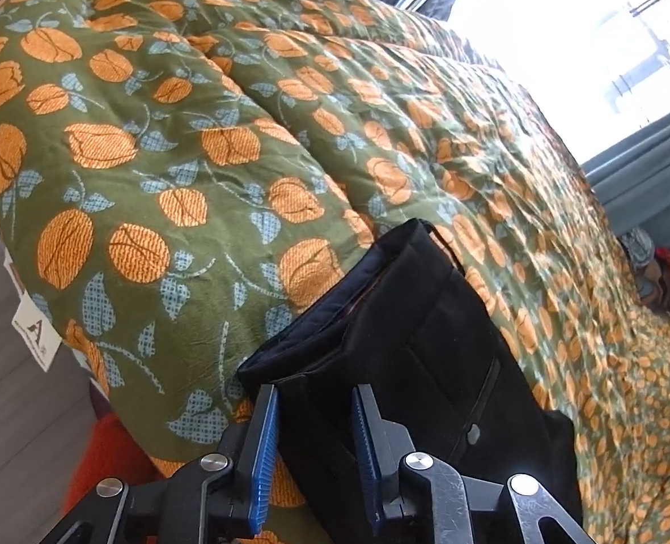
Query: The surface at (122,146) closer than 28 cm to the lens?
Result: yes
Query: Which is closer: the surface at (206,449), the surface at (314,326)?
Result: the surface at (206,449)
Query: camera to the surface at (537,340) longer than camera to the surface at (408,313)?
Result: yes
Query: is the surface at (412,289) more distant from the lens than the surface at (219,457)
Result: yes
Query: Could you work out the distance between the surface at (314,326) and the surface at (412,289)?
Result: 5.4 cm
